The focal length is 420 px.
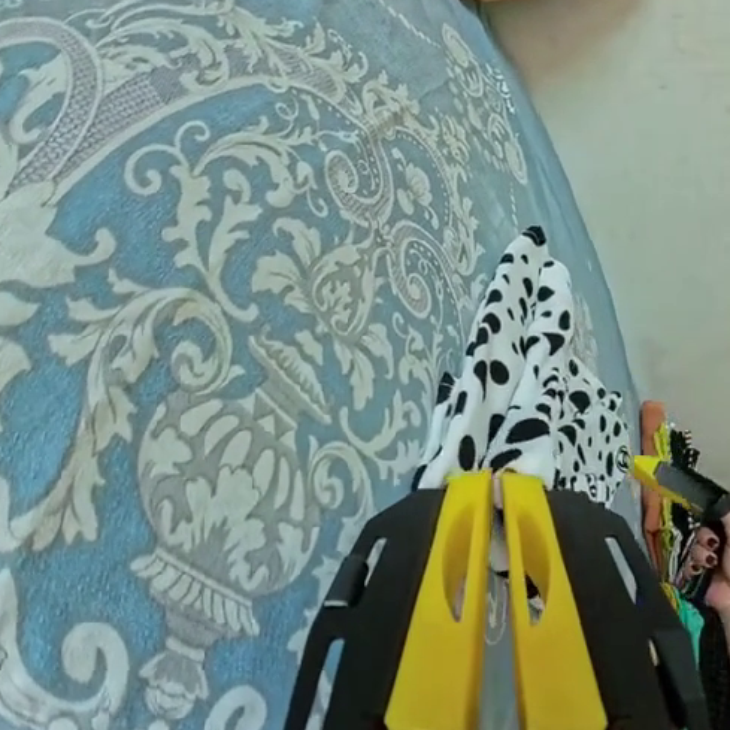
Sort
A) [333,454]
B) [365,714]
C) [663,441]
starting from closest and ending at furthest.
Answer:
[365,714], [333,454], [663,441]

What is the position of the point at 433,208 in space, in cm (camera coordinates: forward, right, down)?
(34.9, 5.0, -13.3)

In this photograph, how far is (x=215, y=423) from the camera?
0.509 feet

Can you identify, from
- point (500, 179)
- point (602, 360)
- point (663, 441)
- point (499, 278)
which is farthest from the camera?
point (663, 441)

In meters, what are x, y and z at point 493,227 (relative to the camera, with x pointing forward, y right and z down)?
(0.450, 0.132, -0.157)

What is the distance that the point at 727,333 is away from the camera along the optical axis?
0.929 m

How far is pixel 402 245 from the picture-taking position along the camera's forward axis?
295mm

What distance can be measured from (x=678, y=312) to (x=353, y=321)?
3.771 ft

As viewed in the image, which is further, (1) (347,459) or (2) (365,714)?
(1) (347,459)

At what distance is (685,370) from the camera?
1065mm

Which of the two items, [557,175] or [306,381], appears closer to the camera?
[306,381]

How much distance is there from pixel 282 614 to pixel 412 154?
343 mm

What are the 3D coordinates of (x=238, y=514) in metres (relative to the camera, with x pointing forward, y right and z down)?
(0.147, -0.049, 0.051)

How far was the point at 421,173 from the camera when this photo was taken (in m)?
0.348

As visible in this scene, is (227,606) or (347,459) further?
(347,459)

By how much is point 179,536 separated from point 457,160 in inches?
16.50

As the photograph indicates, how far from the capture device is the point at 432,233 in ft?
1.102

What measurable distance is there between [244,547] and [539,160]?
2.626 ft

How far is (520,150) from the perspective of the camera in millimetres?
627

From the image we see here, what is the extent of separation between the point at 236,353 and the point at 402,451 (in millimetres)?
109

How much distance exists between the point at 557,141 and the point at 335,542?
0.996 m

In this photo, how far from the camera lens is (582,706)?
44mm

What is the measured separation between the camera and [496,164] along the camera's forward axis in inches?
20.43
